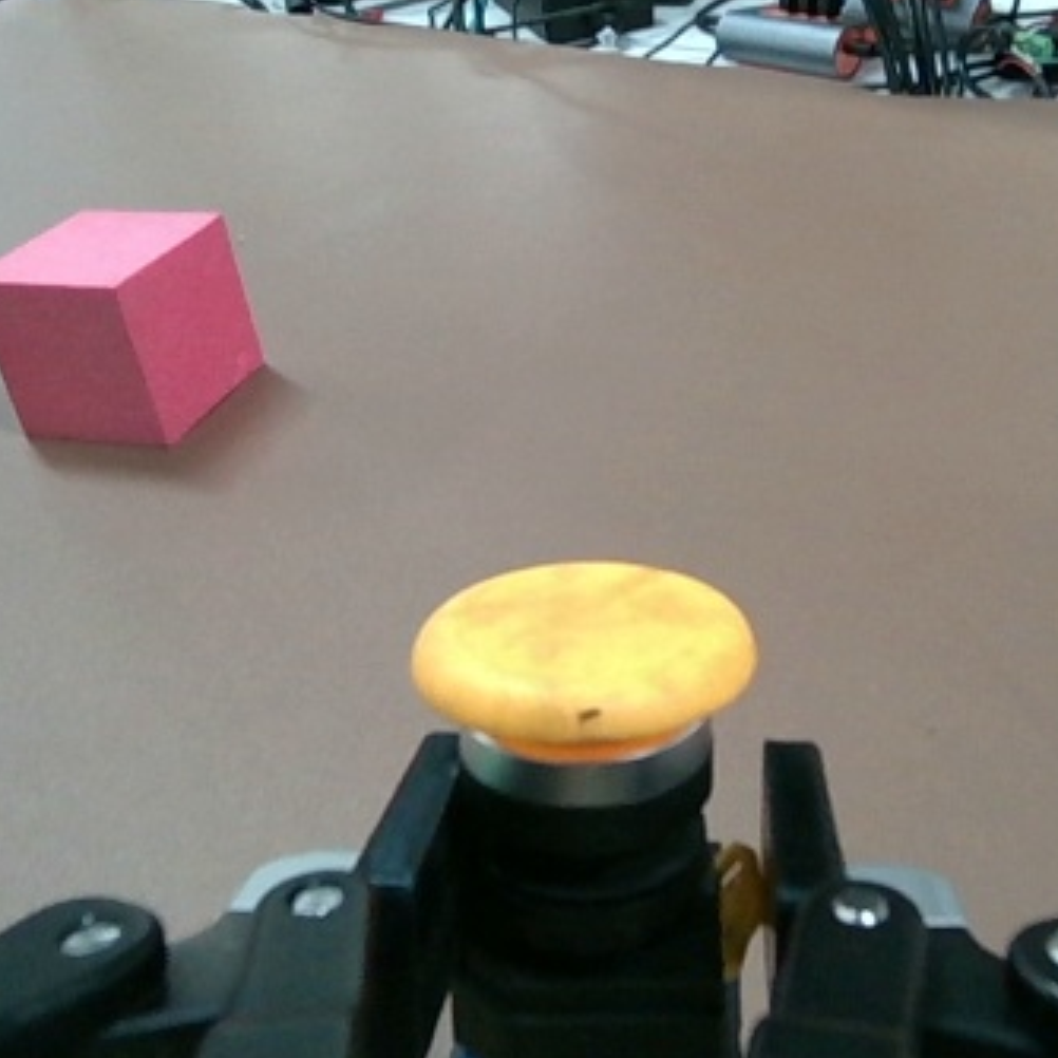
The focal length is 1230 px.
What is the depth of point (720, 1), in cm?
92.1
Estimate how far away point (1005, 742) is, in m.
0.26
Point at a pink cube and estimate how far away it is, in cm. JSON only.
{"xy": [121, 334], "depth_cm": 38.0}
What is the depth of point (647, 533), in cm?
34.1
